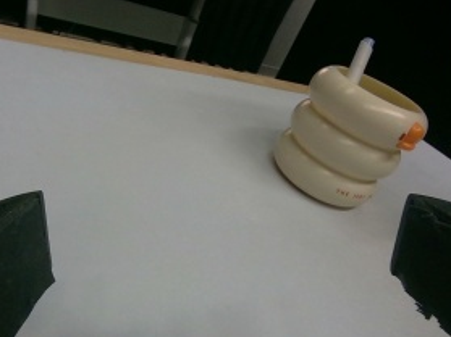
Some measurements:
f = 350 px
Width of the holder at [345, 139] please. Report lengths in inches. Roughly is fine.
4 inches

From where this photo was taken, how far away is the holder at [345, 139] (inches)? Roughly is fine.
11 inches

